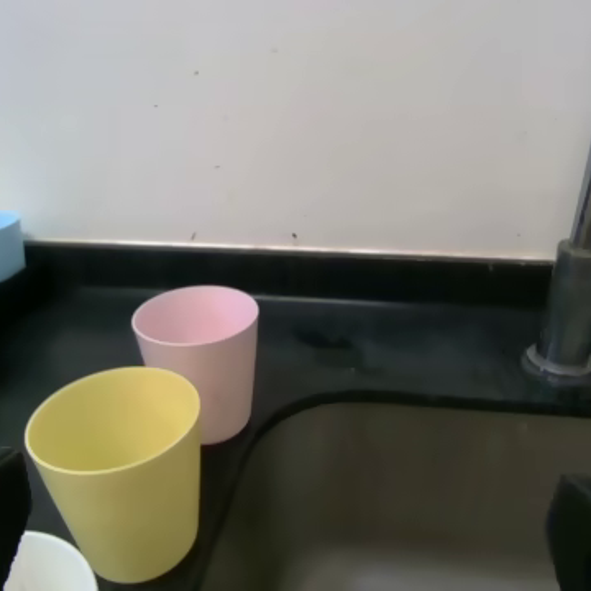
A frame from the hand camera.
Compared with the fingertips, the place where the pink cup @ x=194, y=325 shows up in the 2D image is higher.
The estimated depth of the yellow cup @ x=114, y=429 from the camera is 275 mm.
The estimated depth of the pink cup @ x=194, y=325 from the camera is 353 mm.
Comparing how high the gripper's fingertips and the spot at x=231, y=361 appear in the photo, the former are lower.
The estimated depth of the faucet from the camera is 367 mm.
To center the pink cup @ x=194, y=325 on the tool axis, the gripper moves 66 mm left and 108 mm down.
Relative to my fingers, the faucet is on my right.
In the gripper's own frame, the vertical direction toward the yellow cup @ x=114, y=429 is down.
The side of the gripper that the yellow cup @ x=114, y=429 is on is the left.
